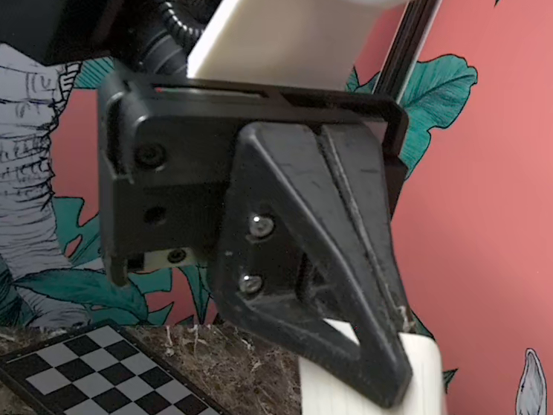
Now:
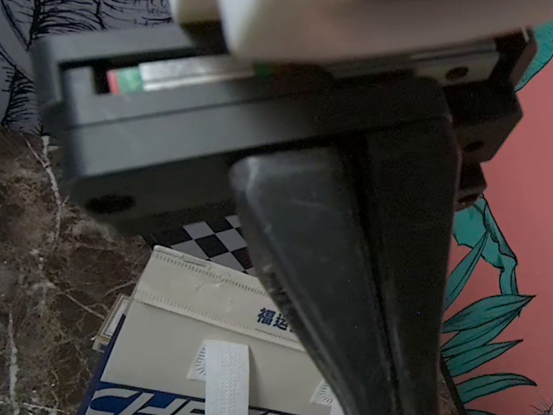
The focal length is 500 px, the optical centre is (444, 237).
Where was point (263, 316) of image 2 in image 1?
out of view
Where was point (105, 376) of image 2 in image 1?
out of view
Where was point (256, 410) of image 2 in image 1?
out of view
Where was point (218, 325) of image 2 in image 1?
out of view
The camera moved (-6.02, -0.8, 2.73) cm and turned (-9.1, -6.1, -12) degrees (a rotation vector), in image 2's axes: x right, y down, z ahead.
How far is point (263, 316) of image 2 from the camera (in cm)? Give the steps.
Same point in image 1: out of view, so can't triangulate
Estimated depth ≈ 32.3 cm
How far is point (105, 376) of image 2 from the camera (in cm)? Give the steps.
Same point in image 1: out of view, so can't triangulate
Estimated depth ≈ 30.1 cm
